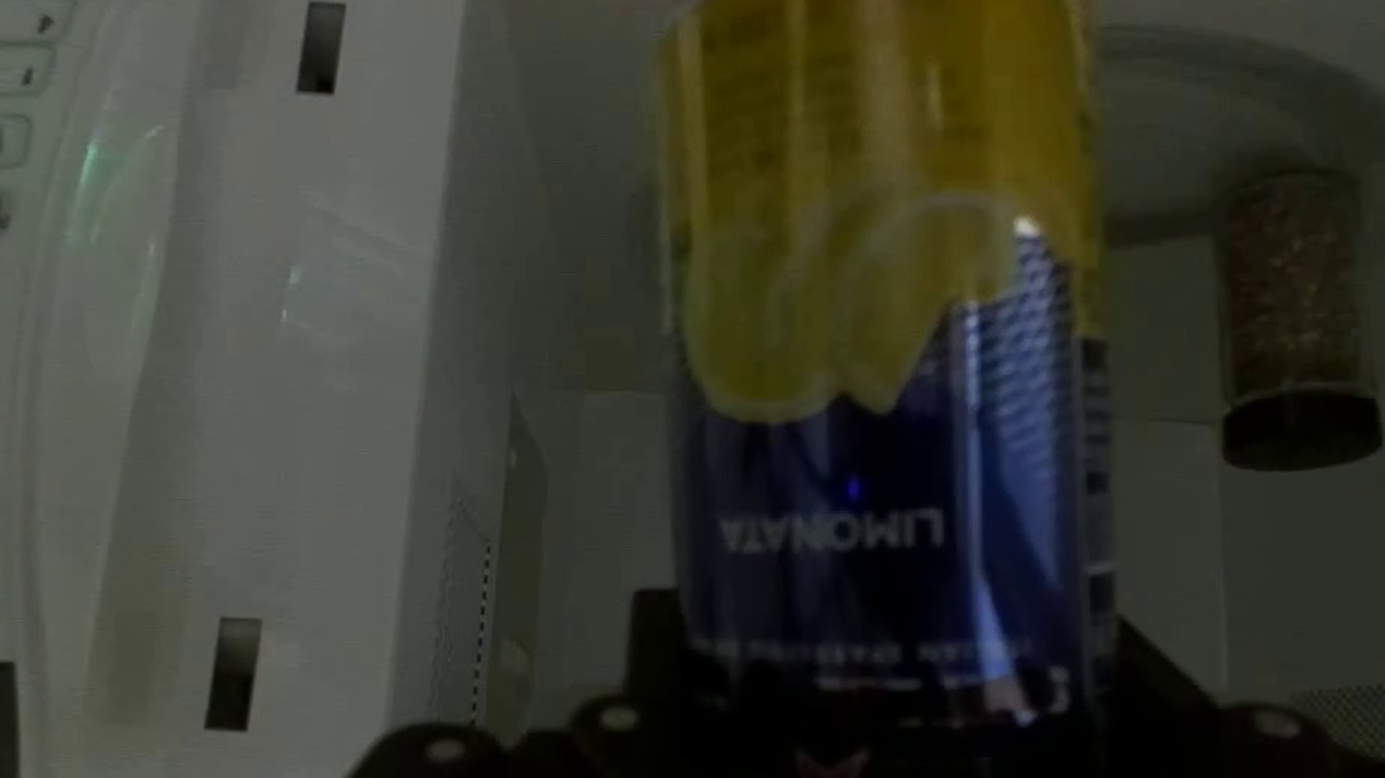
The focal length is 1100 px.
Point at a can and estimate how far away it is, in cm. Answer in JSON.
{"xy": [879, 159], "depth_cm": 12.3}
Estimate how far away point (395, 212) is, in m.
0.254
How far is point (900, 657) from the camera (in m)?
0.124
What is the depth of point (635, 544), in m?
0.594
